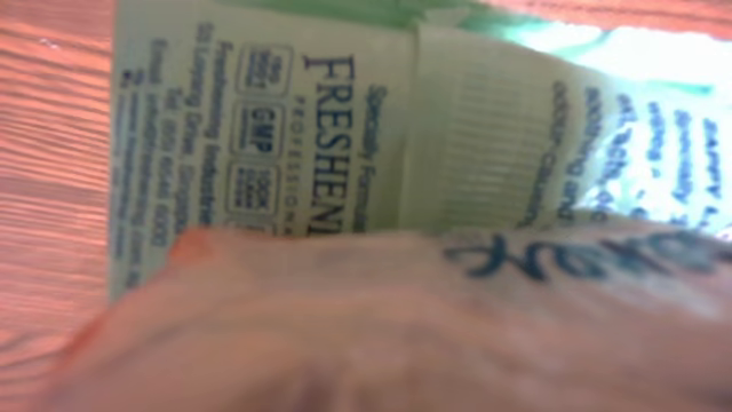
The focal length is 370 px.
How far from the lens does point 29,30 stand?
0.158 metres

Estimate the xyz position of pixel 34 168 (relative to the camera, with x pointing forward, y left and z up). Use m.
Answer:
(0.175, 0.158, 0.018)

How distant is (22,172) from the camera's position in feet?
0.574

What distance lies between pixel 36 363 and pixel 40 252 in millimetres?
69

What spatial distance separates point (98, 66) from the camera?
0.538 feet

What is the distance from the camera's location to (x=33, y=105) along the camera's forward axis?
0.547ft

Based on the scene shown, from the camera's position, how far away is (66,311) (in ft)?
0.647

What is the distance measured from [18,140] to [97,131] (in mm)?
36

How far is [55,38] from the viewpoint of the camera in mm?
160

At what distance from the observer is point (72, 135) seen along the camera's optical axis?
0.563 feet

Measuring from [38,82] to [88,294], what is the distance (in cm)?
10.6

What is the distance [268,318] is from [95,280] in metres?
0.127

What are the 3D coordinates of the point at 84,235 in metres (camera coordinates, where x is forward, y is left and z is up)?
(0.186, 0.143, -0.014)

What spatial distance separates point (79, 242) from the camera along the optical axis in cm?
18.7

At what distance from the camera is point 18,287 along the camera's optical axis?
7.54 inches

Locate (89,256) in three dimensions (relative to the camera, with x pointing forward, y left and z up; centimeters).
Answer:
(18.9, 14.3, -2.5)
